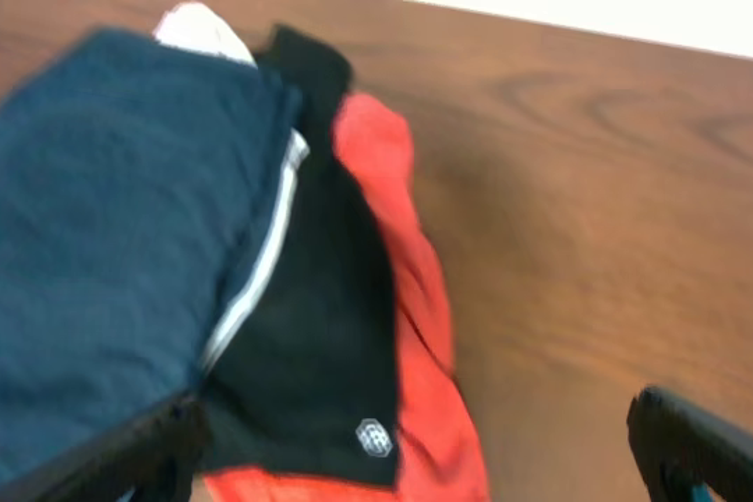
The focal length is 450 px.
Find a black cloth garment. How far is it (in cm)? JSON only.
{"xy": [300, 385], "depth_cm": 31.7}
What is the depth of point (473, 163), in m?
0.405
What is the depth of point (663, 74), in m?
0.449
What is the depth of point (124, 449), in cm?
7.0
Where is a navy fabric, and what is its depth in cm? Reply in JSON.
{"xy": [127, 152], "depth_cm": 35.3}
